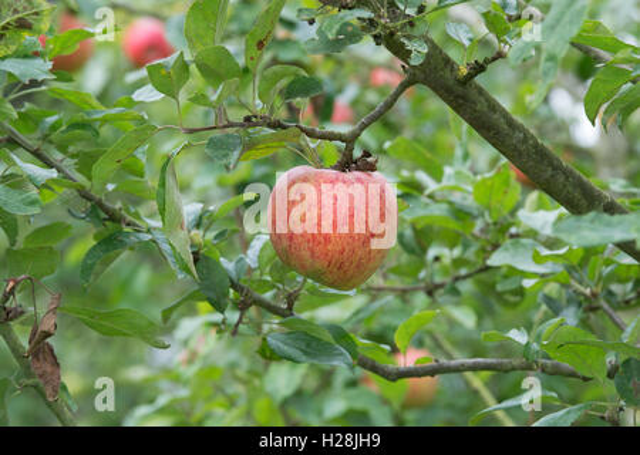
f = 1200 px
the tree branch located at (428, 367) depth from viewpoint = 76.2 cm.
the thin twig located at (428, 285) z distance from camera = 96.8 cm.
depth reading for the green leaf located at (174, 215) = 63.2 cm.
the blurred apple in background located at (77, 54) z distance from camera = 147.5 cm.
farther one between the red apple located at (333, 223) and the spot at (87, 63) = The spot at (87, 63).
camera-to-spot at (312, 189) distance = 66.3 cm.
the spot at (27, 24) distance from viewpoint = 71.4 cm.
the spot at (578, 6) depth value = 53.5 cm.
